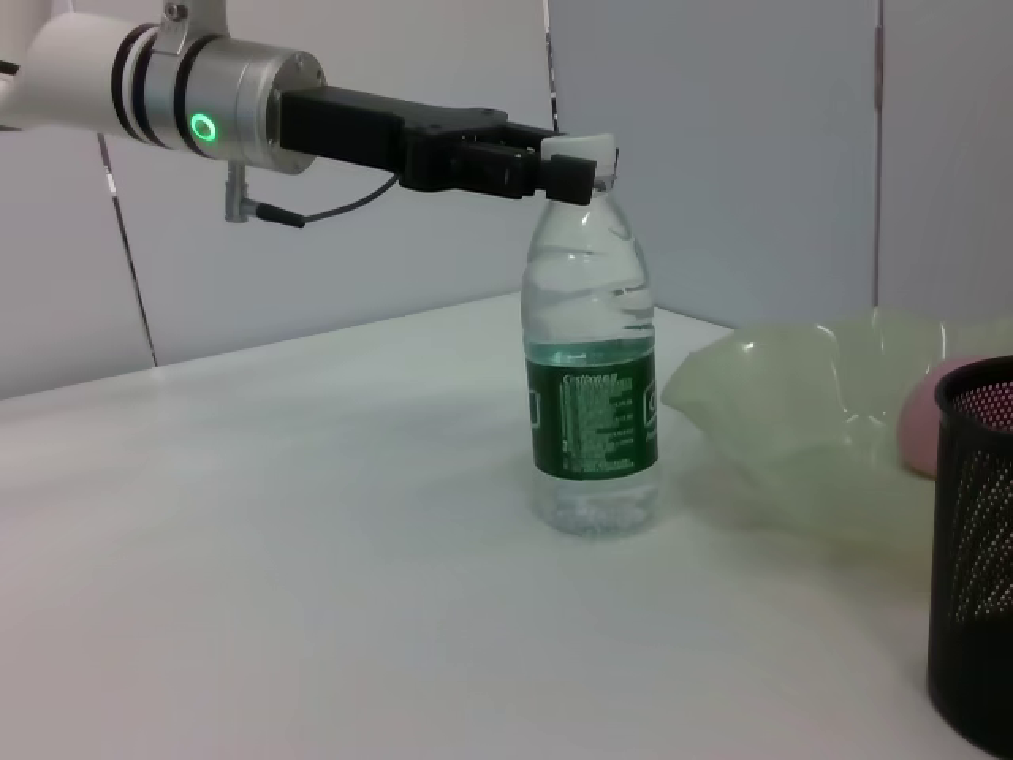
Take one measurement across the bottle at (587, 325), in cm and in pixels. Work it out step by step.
Physical span ≈ 18.0 cm
Edges: (578, 139), (599, 535)
Span in the image = sqrt((599 - 578)^2 + (535 - 139)^2) = 397 px
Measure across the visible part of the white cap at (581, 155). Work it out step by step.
Physical span ≈ 3.2 cm
Edges: (542, 155), (616, 155)
Span in the image = 616 - 542 = 74 px
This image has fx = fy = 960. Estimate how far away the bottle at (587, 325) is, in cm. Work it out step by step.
Distance from the camera = focal length * physical span / span in the image = 960 * 18.0 / 397 = 43.5 cm
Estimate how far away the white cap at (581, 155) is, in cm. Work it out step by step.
Distance from the camera = focal length * physical span / span in the image = 960 * 3.2 / 74 = 41.5 cm
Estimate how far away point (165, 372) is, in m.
0.785
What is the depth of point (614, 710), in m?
0.328
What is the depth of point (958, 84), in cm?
52.5
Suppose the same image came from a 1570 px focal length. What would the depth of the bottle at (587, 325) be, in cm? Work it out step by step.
Distance from the camera = focal length * physical span / span in the image = 1570 * 18.0 / 397 = 71.2 cm
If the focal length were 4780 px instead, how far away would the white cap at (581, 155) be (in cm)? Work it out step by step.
Distance from the camera = focal length * physical span / span in the image = 4780 * 3.2 / 74 = 206.7 cm
